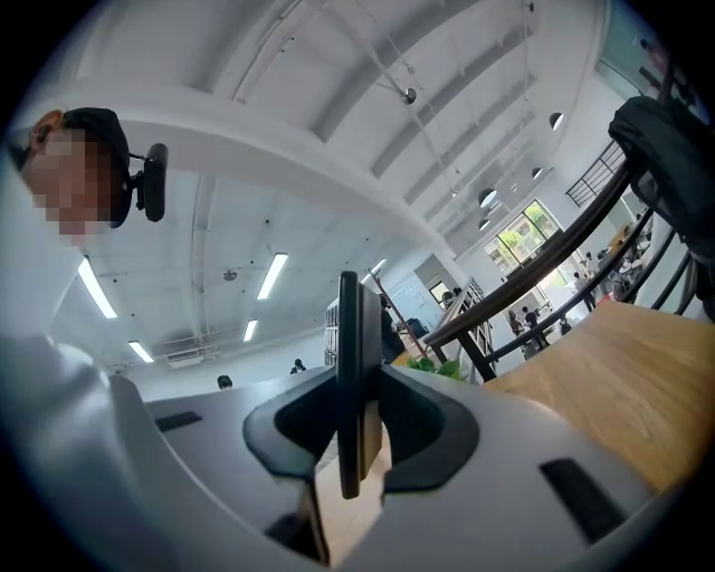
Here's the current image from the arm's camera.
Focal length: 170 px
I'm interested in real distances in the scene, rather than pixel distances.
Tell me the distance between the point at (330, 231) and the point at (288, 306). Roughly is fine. Roughly 3.4 m in a straight line.
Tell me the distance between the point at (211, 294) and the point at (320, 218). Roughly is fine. Roughly 3.1 m in a straight line.
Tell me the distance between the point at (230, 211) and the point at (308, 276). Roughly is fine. Roughly 3.1 m in a straight line.
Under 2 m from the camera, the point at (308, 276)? no
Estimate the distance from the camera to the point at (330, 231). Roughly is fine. About 4.0 m from the camera.
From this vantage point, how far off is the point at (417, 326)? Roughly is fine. I'd say 5.6 m.
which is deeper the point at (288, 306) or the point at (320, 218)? Farther: the point at (288, 306)
